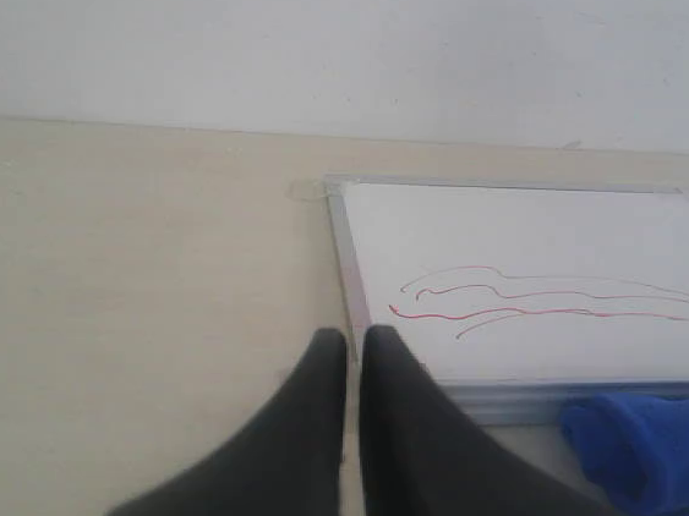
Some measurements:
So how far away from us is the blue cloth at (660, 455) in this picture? ~28.5 cm
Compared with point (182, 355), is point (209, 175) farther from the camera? Yes
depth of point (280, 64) ~62.6 cm
